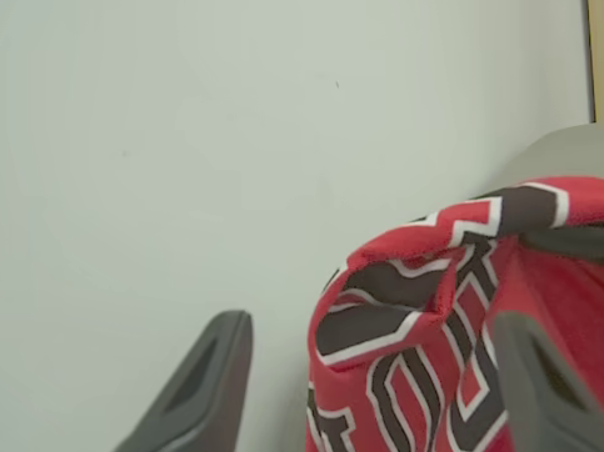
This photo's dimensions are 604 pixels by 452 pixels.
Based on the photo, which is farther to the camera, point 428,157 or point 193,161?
point 428,157

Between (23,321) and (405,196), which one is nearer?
(23,321)

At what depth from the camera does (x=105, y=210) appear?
547 millimetres

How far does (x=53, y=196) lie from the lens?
20.25 inches

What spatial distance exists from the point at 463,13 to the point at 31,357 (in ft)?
2.786

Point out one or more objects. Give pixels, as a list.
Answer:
- jersey (410, 435)

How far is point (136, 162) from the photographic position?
570 mm

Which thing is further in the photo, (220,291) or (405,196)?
(405,196)

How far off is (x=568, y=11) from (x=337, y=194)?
973 mm

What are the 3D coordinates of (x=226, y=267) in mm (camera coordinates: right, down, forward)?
(-75, 43, 647)

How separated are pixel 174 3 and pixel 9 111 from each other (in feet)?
0.626

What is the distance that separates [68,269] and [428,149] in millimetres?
593

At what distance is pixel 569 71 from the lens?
1430 millimetres

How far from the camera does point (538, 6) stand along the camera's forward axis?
1275 millimetres

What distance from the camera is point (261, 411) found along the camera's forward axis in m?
0.685

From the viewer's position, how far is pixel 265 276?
2.263ft

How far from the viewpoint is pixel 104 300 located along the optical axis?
546 millimetres

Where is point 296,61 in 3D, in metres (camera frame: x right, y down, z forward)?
(-0.004, -0.189, 0.723)
